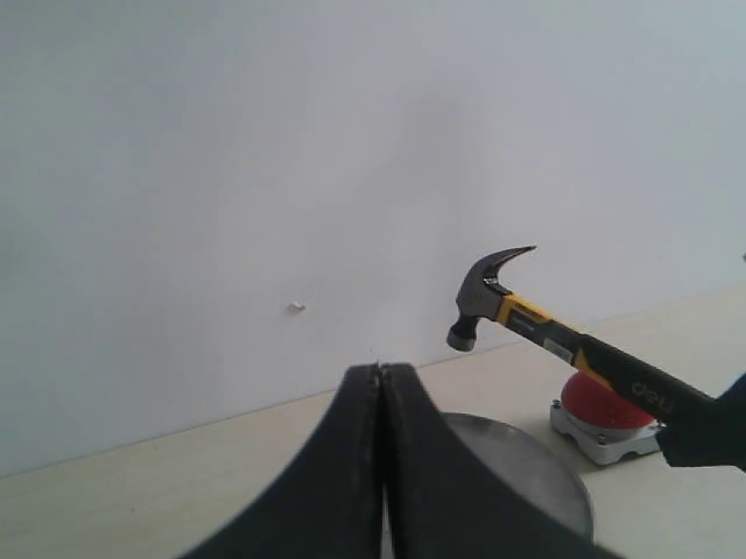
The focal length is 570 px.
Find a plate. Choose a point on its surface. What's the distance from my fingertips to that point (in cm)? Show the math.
Where the fingertips would meet: at (378, 406), depth ≈ 12.0 cm
Plate: at (530, 472), depth ≈ 55.0 cm
Ahead = object depth - fingertip depth = 55.0 - 12.0 = 43.0 cm
Right of the fingertips ≈ 15.1 cm
Down from the fingertips ≈ 17.6 cm
Total distance = √(ahead² + right² + down²) = √(43.0² + 15.1² + 17.6²) = 48.9 cm
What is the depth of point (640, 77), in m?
0.739
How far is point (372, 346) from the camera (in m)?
0.729
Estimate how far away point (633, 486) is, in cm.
53.0
